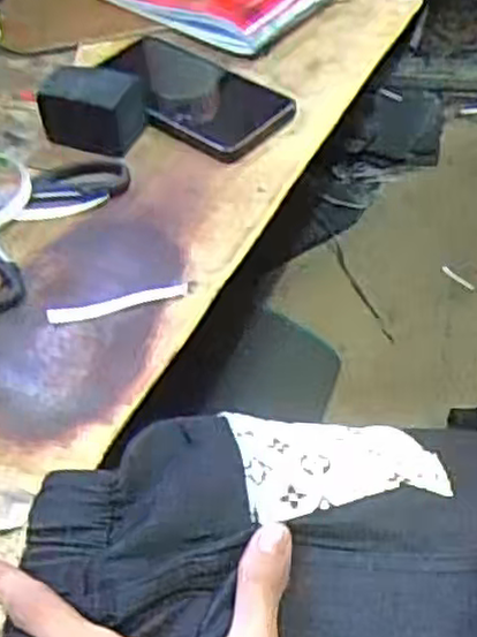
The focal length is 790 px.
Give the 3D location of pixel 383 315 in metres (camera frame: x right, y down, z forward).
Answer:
(0.273, -0.002, 1.497)

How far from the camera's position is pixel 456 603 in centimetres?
34.4

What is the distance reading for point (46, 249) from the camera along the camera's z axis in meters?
0.542

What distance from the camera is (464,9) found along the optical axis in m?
2.014

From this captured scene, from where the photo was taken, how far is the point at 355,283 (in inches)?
60.77

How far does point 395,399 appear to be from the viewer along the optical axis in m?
1.392

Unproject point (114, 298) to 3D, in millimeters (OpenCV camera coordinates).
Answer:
(-77, -10, 510)

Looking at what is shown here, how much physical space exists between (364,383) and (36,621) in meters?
1.125

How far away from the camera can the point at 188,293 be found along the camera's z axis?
506mm

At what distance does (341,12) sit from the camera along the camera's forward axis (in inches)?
27.21

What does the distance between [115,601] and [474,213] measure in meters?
1.475

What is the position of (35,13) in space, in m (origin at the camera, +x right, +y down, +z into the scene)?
(-0.170, -0.253, 0.728)

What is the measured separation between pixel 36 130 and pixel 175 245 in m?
0.167

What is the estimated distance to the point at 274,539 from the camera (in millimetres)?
360

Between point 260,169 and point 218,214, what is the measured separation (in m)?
0.050

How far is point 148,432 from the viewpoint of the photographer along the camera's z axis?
416 mm

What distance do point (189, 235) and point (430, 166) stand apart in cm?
129.4
